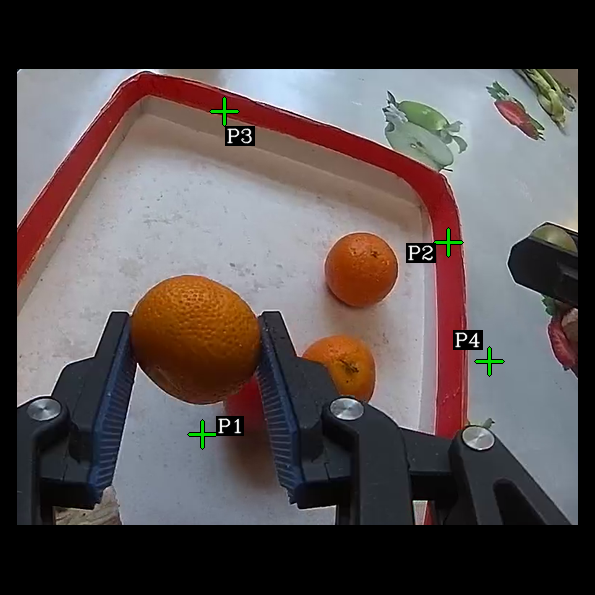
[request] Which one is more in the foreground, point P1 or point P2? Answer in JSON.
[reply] {"value": "point P1"}
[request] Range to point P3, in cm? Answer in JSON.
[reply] {"value_cm": 24.4}
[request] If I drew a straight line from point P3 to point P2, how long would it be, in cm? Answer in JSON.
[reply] {"value_cm": 15.3}
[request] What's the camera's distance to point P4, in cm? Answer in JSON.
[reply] {"value_cm": 24.7}
